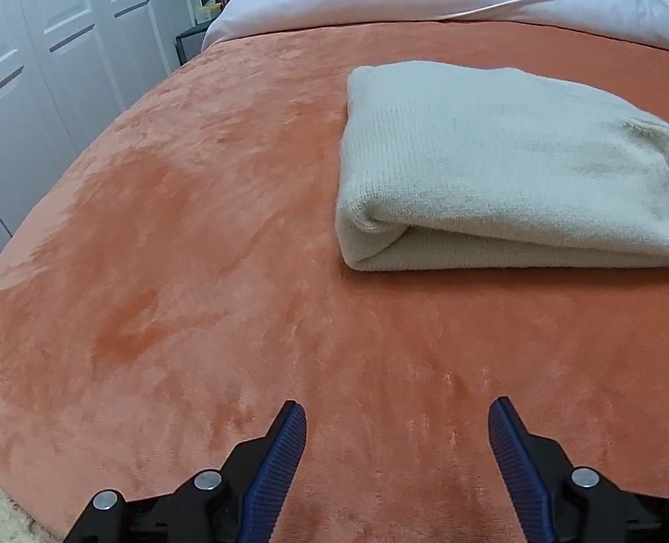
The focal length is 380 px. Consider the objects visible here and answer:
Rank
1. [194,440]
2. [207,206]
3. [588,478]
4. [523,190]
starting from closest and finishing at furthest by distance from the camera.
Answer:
[588,478] → [194,440] → [523,190] → [207,206]

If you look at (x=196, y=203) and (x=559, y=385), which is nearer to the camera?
(x=559, y=385)

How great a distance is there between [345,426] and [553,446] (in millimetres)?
101

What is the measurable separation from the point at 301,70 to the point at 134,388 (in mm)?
526

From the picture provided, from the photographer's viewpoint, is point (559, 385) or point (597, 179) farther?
point (597, 179)

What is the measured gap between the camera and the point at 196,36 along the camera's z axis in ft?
4.931

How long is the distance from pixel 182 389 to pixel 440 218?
0.537 ft

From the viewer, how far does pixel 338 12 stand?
0.795 m

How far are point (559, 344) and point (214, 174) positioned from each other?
316 millimetres

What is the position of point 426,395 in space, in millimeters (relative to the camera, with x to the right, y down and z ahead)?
(41, 57, 164)

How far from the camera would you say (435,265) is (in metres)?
0.210

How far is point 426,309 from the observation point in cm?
19.8

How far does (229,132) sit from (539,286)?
14.22 inches

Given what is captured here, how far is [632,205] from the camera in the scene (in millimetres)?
179

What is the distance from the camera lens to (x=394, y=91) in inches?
9.97

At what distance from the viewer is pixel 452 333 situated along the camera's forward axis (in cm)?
18.5

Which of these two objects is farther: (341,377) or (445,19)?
(445,19)

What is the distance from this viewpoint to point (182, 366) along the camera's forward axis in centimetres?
19.6

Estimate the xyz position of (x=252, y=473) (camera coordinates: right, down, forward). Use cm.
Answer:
(-2.1, 4.7, 8.0)

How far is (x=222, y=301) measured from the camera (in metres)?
0.226

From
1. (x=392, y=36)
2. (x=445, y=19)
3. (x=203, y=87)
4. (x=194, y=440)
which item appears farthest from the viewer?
(x=445, y=19)

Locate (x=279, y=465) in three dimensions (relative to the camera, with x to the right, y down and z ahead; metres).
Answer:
(-0.016, 0.051, 0.091)

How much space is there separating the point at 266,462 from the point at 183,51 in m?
2.032
